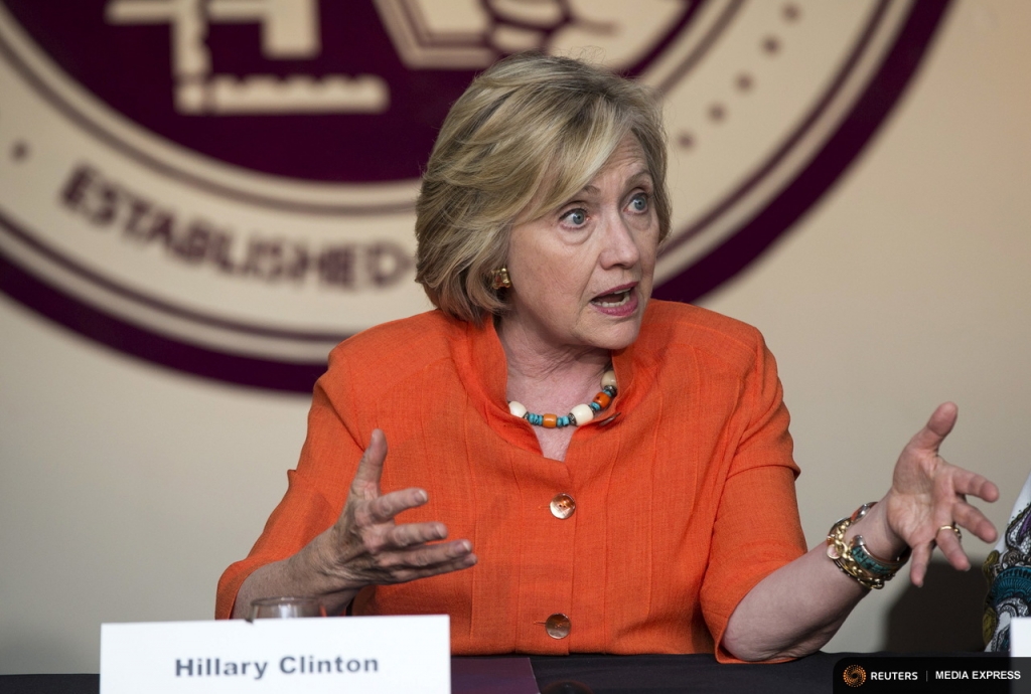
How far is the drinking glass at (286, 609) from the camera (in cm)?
670.0
